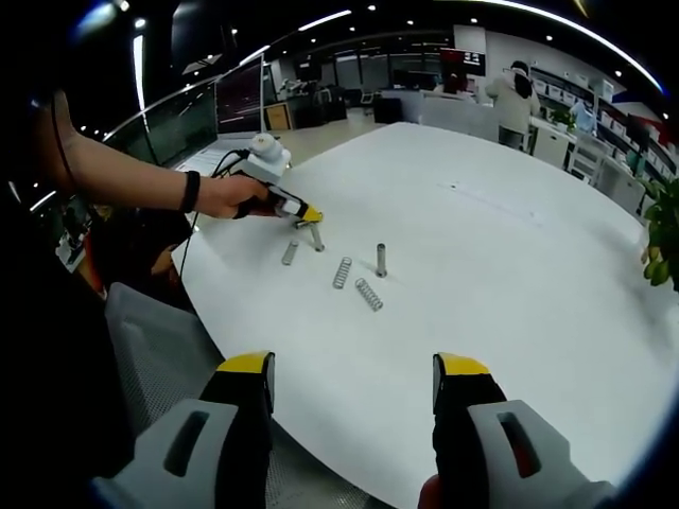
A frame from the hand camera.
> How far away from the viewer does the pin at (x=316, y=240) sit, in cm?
37.3
